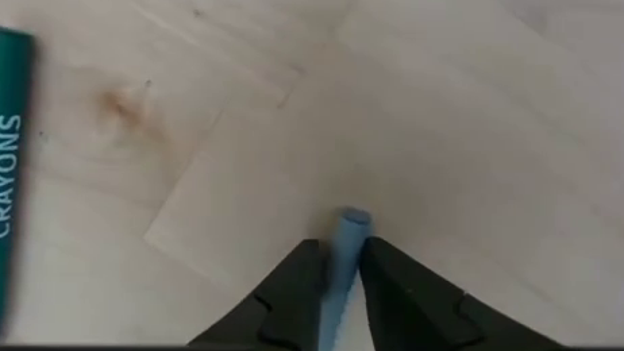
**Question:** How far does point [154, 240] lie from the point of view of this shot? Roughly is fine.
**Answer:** 4 inches

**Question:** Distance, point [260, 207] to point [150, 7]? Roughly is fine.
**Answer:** 2 inches

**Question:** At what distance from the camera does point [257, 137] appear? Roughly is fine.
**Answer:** 4 inches

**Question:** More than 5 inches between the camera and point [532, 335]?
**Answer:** no

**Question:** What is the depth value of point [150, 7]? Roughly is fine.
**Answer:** 4 inches

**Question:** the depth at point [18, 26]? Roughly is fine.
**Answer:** 4 inches

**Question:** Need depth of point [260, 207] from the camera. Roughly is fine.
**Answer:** 4 inches

